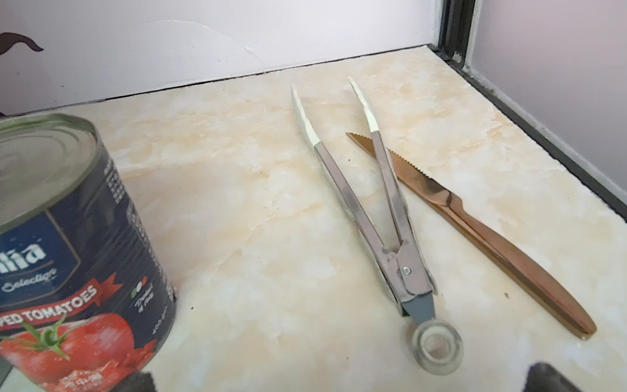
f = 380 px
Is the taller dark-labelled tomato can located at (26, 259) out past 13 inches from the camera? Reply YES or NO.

NO

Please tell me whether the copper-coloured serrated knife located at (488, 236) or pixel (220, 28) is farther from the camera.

pixel (220, 28)

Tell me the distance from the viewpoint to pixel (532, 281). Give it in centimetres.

21.1 centimetres

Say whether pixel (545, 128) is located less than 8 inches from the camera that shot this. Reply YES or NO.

NO

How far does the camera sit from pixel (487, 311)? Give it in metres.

0.209 metres

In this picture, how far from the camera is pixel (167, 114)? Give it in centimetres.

38.9 centimetres

